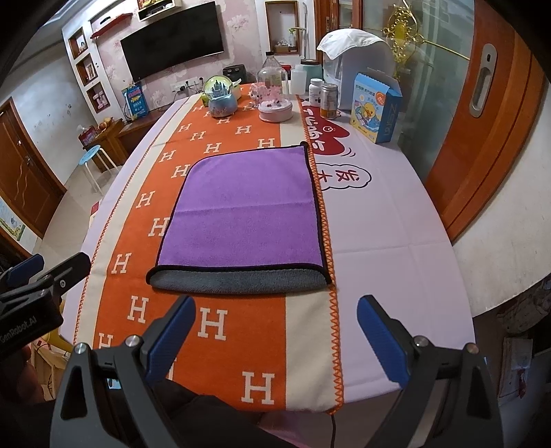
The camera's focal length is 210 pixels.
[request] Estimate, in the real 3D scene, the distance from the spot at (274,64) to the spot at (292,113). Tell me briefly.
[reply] Around 235 millimetres.
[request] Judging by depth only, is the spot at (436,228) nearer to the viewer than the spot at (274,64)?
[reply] yes
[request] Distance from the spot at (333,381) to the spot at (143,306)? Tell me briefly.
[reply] Around 327 millimetres, point to point.
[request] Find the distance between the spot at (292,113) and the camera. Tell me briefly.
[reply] Around 583 millimetres.
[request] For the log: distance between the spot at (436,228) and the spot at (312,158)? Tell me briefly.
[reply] Best guess: 319 millimetres.
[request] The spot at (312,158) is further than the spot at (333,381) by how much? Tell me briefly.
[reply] 236 millimetres.
